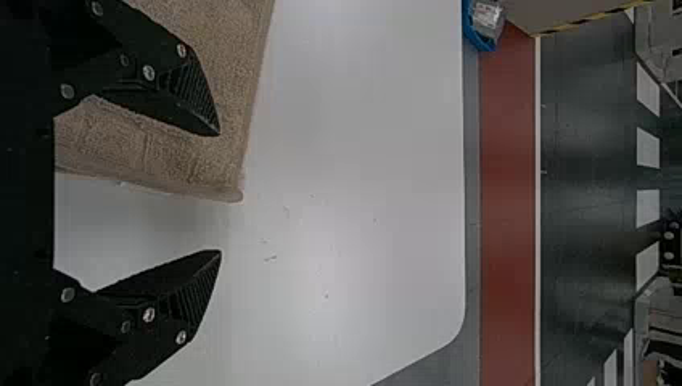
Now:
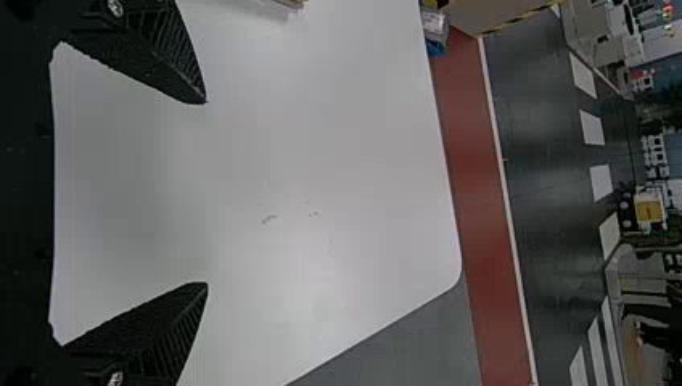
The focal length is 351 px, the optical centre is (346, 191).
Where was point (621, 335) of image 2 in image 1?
[641, 372]
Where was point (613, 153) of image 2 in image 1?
[667, 178]
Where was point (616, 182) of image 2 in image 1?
[665, 210]
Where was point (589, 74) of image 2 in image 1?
[655, 89]
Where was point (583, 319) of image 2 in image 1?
[601, 350]
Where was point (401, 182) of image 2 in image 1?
[402, 212]
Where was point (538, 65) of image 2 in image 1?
[598, 73]
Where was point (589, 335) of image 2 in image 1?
[605, 367]
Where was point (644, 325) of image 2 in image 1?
[668, 365]
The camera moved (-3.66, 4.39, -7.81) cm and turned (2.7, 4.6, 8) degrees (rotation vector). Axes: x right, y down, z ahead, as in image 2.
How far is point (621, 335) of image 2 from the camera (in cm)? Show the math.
In image 1: (641, 372)
Lens distortion: small
With the camera's turn undone = (641, 372) rotated by (-2.7, -4.6, -8) degrees = (623, 341)
Disparity in y = 341 - 335 = 6 px, too small to triangulate
Estimated depth: about 509.8 cm
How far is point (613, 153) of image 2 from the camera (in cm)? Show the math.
In image 1: (667, 178)
Lens distortion: small
With the camera's turn undone = (667, 178) rotated by (-2.7, -4.6, -8) degrees = (614, 155)
Disparity in y = 155 - 153 = 2 px, too small to triangulate
Estimated depth: about 744.5 cm
